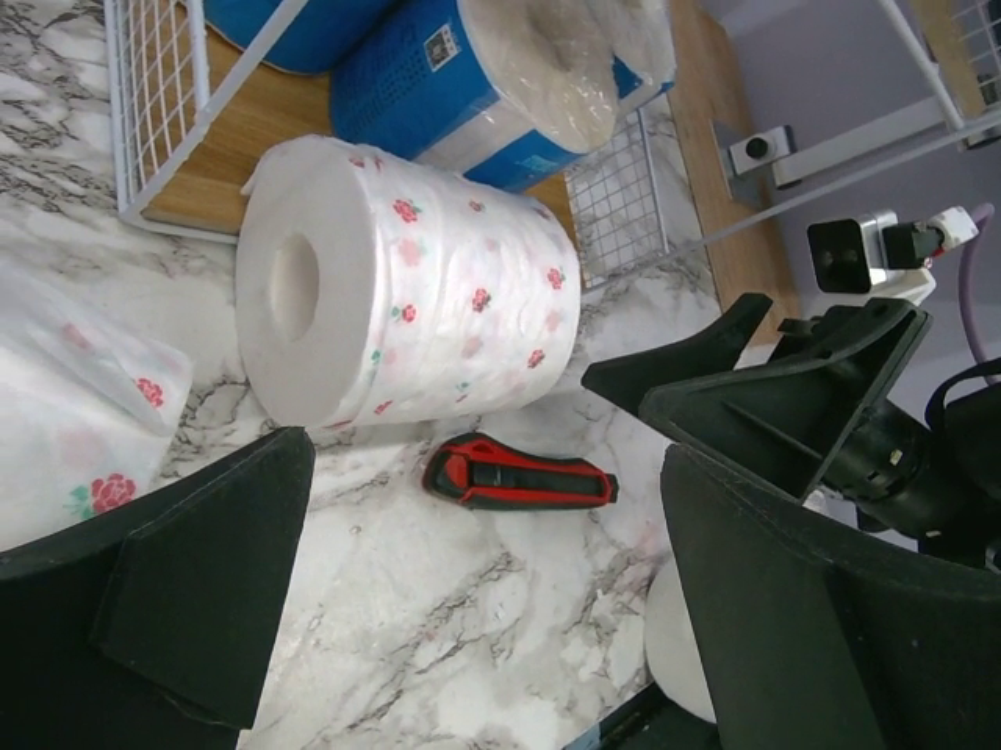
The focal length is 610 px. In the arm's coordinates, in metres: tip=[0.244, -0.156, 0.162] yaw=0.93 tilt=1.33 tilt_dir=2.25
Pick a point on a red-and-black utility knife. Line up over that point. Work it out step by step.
Red-and-black utility knife: at (474, 469)
Spot straight below the gripper: (226, 517)
Gap right in the image ≈ 0.119 m
Gap up in the image ≈ 0.035 m
Image right, in the arm's axes = (cos(yaw), sin(yaw)) = (cos(0.93), sin(0.93)) = (0.598, 0.802)
Image up, in the arm's axes = (-sin(yaw), cos(yaw)) = (-0.802, 0.598)
Move = gap right × image right + gap up × image up = 0.119 × (0.598, 0.802) + 0.035 × (-0.802, 0.598) = (0.043, 0.116) m
Target = tip + move = (0.244, -0.156) + (0.043, 0.116) = (0.287, -0.040) m
Distance to move = √(0.043² + 0.116²) = 0.124 m
Already lined up (within 0.02 m)? 0.124 ≥ 0.02, so no
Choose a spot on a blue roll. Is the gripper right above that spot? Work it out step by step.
Blue roll: at (329, 27)
Spot straight below the gripper: (226, 517)
Gap right in the image ≈ -0.012 m, after correcting for the viewing angle (in raw pixels, the point is right of the landing spot)
Gap up in the image ≈ 0.209 m
Image right, in the arm's axes = (cos(yaw), sin(yaw)) = (cos(0.93), sin(0.93)) = (0.598, 0.802)
Image up, in the arm's axes = (-sin(yaw), cos(yaw)) = (-0.802, 0.598)
Move = gap right × image right + gap up × image up = -0.012 × (0.598, 0.802) + 0.209 × (-0.802, 0.598) = (-0.175, 0.115) m
Target = tip + move = (0.244, -0.156) + (-0.175, 0.115) = (0.069, -0.041) m
Distance to move = √((-0.175)² + 0.115²) = 0.209 m
Lined up (within 0.02 m)? 0.209 ≥ 0.02, so no
